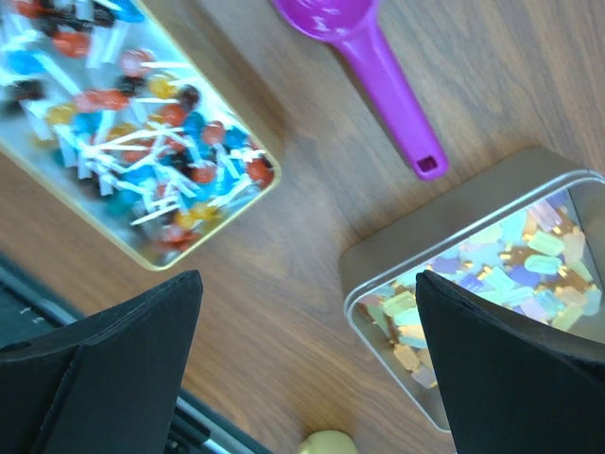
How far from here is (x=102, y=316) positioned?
0.095m

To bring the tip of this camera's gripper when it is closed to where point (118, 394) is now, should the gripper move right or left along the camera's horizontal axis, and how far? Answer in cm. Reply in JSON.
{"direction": "left", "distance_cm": 4.4}

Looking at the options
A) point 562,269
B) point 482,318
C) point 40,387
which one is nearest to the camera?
point 40,387

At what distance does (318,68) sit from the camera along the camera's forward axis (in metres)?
0.238

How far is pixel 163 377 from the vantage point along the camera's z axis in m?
0.111

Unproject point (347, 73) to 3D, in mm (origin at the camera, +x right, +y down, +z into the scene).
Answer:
(24, -103, 239)

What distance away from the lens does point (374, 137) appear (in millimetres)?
260

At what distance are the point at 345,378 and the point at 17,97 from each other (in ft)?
1.152

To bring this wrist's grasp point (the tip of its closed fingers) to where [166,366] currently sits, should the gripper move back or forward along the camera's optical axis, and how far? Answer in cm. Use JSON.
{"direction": "back", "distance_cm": 3.5}

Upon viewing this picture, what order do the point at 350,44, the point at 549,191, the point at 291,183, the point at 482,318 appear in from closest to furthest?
1. the point at 482,318
2. the point at 350,44
3. the point at 549,191
4. the point at 291,183

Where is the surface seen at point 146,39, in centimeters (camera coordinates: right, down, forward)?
(-9.9, -11.7, 22.3)

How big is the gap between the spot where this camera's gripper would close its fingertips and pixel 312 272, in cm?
16.4

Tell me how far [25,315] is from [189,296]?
0.288 m

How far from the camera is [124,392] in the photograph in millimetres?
89

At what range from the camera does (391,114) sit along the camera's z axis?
22.2 cm

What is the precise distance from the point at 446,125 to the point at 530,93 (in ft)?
0.190

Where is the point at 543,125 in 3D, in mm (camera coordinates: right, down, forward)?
(163, -75, 258)

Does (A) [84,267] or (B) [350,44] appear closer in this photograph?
(B) [350,44]

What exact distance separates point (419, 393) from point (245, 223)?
0.205 m

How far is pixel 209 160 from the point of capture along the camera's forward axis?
0.252 m

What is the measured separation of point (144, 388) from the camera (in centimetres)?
9.9

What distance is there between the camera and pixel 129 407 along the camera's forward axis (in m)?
0.091

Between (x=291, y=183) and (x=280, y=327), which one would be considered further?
(x=280, y=327)

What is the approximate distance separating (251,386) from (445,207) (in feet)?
0.853

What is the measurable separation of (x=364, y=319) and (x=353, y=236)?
2.73 inches

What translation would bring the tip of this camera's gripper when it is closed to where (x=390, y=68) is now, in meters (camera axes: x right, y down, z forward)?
(0.046, -0.109, 0.056)

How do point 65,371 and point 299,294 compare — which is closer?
point 65,371
